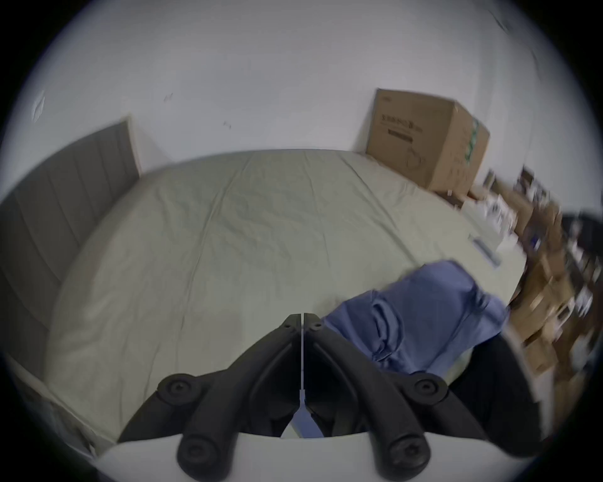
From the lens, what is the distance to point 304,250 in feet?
1.125

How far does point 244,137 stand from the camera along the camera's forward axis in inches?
34.13

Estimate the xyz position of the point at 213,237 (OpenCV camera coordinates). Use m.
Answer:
(-0.193, -0.009, 0.362)

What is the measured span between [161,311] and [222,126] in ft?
3.133

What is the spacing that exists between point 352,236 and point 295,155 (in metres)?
0.685

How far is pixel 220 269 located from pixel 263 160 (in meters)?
0.671

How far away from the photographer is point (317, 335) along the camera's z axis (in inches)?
3.04

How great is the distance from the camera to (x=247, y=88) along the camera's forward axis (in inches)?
26.87

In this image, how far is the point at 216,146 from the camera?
0.845 m

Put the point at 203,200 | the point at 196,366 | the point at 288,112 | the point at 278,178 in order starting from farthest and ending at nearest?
the point at 288,112 → the point at 278,178 → the point at 203,200 → the point at 196,366

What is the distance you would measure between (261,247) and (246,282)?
0.282 feet

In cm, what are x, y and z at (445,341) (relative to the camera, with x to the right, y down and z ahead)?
(21.4, 14.8, 18.0)

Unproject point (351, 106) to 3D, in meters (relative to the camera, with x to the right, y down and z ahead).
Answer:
(0.310, -0.848, 0.880)

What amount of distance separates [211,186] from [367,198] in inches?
21.08

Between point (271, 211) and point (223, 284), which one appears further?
point (271, 211)

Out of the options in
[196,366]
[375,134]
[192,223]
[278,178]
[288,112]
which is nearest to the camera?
[196,366]

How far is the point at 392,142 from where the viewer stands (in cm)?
88.1

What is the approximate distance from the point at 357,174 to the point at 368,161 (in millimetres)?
300

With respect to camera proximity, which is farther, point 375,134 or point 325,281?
point 375,134

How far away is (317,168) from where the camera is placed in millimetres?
718

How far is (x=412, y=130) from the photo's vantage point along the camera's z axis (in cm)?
70.6

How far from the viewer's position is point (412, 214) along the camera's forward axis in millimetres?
474

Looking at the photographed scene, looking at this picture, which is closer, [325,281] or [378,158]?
[325,281]
